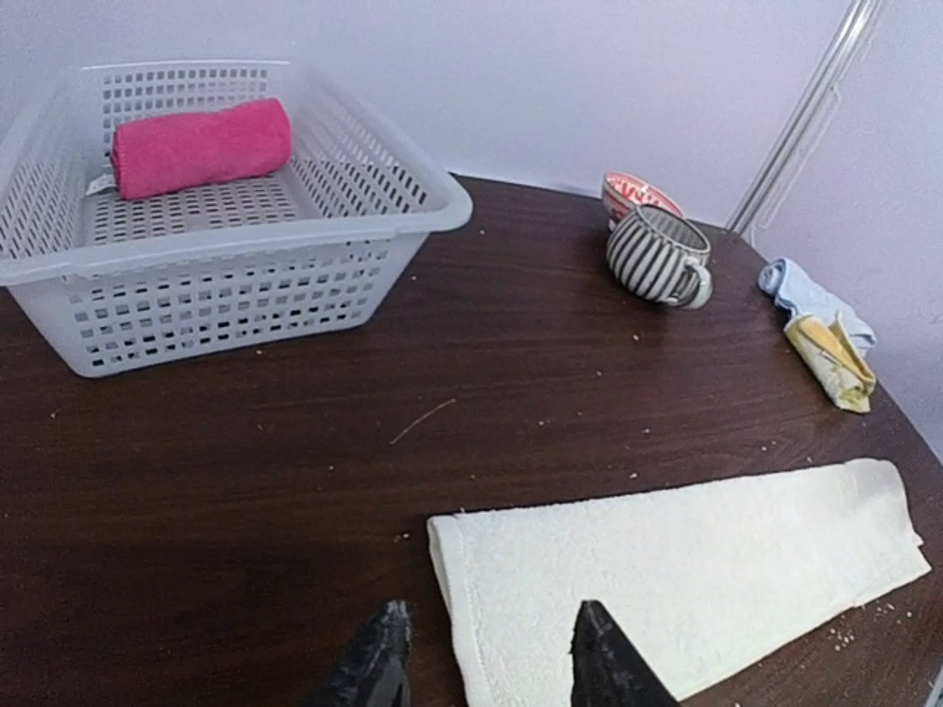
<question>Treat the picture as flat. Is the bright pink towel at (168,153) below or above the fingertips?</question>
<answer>above</answer>
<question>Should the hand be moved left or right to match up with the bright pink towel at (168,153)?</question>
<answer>left</answer>
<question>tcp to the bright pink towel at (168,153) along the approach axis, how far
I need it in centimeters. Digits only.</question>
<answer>28.7</answer>
